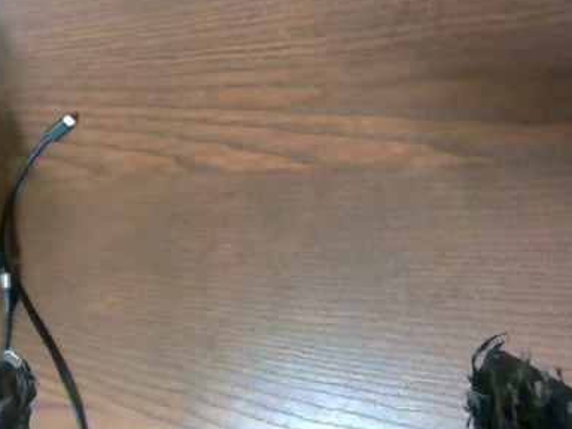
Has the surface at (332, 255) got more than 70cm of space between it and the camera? No.
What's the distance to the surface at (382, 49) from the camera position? 31.5cm.
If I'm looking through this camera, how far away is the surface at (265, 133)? 33.2cm.
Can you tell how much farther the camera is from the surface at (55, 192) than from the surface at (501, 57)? 9.7cm.
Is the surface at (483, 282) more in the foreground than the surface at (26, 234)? Yes.
